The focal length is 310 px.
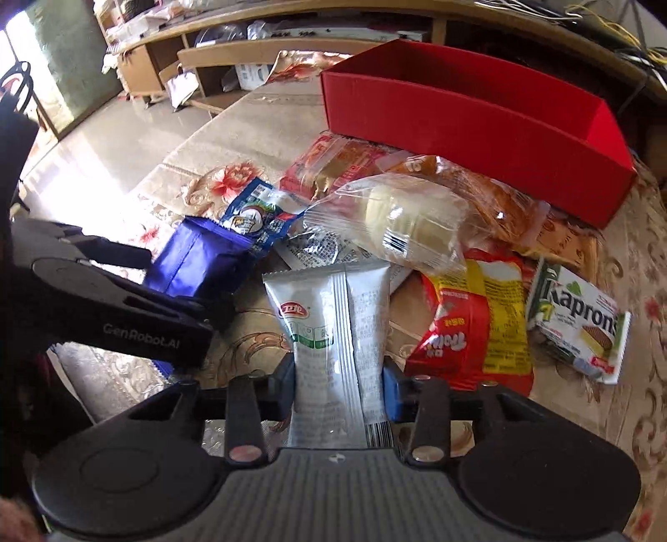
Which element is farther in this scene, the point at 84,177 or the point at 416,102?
the point at 84,177

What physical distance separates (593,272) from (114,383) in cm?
35.3

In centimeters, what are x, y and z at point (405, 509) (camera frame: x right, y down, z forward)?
(1.2, 3.7, 4.2)

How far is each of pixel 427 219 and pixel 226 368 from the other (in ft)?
0.459

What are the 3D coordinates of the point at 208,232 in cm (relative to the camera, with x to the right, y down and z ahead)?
(-8.3, -3.7, 18.8)

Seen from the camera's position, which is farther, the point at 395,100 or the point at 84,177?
the point at 84,177

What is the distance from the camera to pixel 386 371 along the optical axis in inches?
4.58

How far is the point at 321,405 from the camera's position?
119 mm

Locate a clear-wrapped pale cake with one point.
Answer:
[409, 221]

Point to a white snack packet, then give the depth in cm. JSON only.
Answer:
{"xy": [333, 333], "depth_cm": 13.5}

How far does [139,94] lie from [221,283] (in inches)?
60.51

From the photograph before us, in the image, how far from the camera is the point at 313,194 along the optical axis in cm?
21.0

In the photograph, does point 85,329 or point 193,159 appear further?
point 193,159

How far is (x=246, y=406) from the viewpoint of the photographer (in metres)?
0.075

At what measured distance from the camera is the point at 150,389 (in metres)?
0.167

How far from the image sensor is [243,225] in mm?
200

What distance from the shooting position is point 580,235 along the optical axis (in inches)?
7.24

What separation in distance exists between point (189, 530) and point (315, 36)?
2.036ft

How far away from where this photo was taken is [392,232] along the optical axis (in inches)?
6.35
